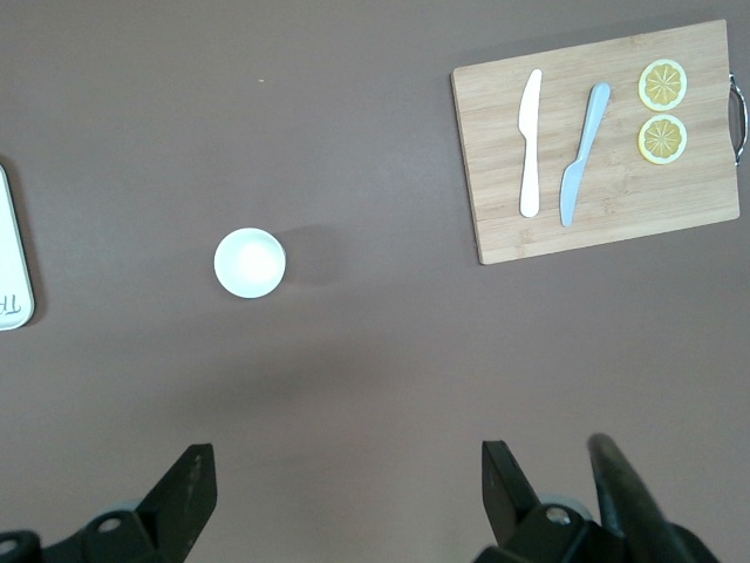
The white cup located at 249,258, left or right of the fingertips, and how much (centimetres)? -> 13.3 left
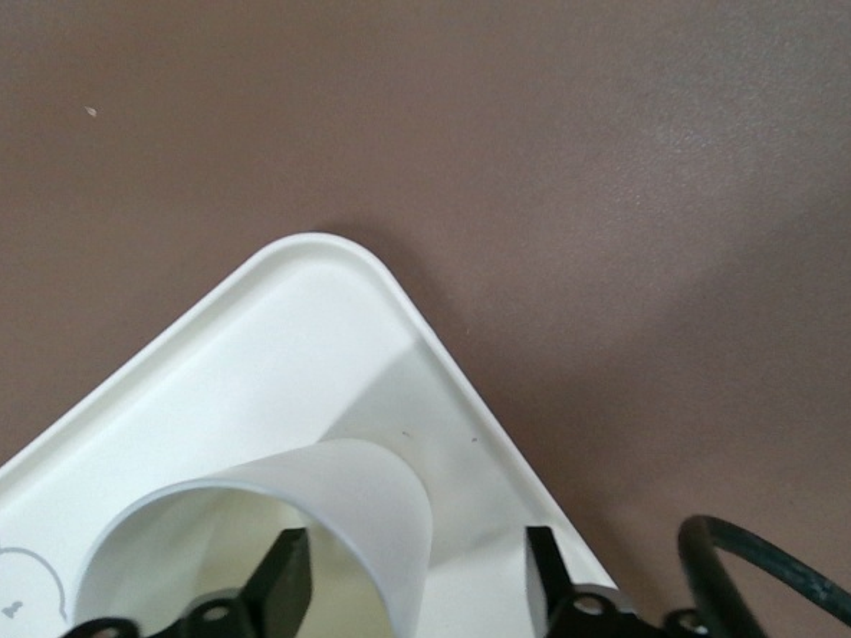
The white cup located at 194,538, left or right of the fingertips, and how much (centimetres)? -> 6.5 left
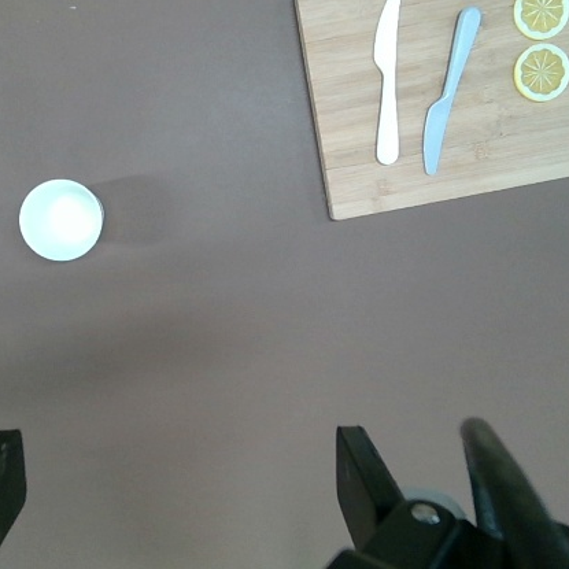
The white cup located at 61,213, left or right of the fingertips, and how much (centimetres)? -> 13.6 left
